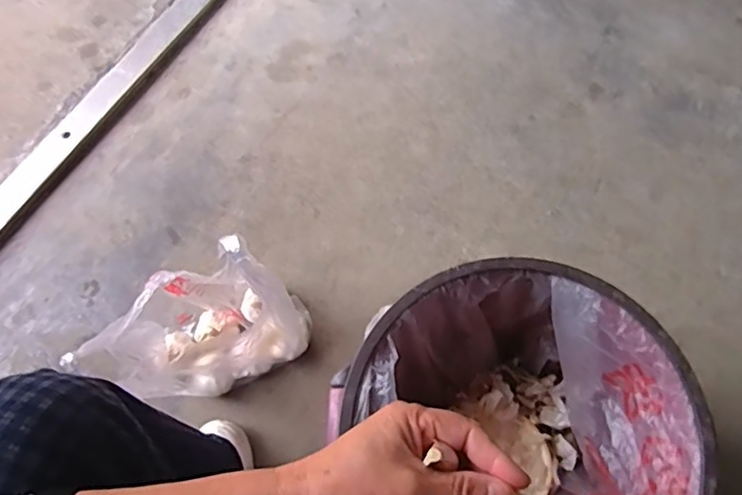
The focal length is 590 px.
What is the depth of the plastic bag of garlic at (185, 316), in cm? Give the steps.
Endpoints: (67, 370), (266, 266)
True size ~ 25.6 cm
Apparent size = sqrt((266 - 67)**2 + (370 - 266)**2) = 225 px
Distance from the camera = focal length * true size / apparent size = 590 * 25.6 / 225 = 67.1 cm
